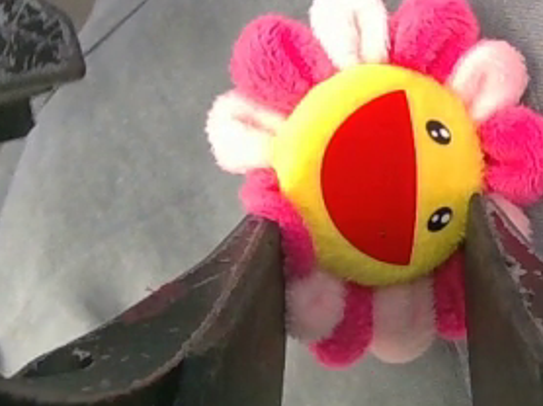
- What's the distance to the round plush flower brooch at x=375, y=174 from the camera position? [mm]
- 131 millimeters from the camera.
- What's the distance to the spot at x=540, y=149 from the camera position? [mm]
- 131 millimeters from the camera.
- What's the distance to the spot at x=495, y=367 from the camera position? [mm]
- 106 millimeters from the camera.
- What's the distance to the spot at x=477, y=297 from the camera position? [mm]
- 125 millimeters from the camera.
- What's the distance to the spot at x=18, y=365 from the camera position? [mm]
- 206 millimeters from the camera.
